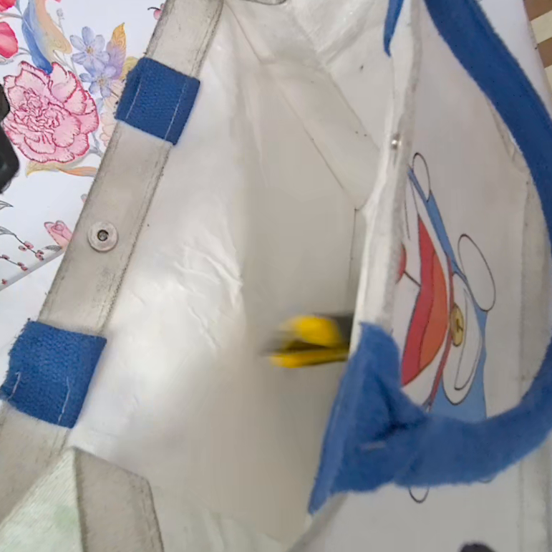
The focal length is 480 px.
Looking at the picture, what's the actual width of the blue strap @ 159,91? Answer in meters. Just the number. 0.038
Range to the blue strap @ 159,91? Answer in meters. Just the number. 0.262
